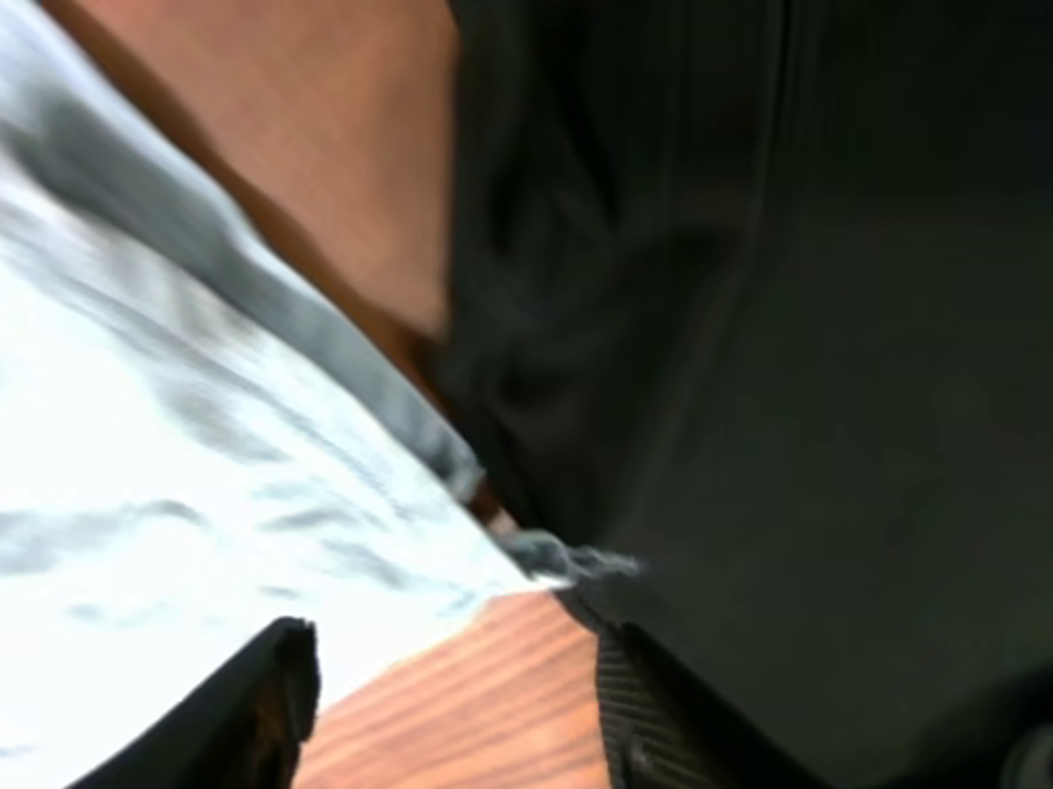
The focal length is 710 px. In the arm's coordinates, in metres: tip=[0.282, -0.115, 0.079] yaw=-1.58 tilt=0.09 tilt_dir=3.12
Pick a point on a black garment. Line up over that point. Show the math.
Black garment: pixel (801, 371)
Spot straight below the gripper: (458, 367)
Error right in the picture ≈ 0.084 m
Error up in the picture ≈ -0.004 m
Picture right, in the arm's axes = (cos(yaw), sin(yaw)) = (cos(-1.58), sin(-1.58)) = (-0.009, -1.000)
Picture up, in the arm's axes = (-sin(yaw), cos(yaw)) = (1.000, -0.009)
Move = error right · picture right + error up · picture up = 0.084 · (-0.009, -1.000) + (-0.004) · (1.000, -0.009) = (-0.005, -0.084) m
Target = tip + move = (0.282, -0.115) + (-0.005, -0.084) = (0.277, -0.199) m
Length of the move = √((-0.005)² + (-0.084)²) = 0.084 m
Lined up already (within 0.02 m)? 0.084 ≥ 0.02, so no
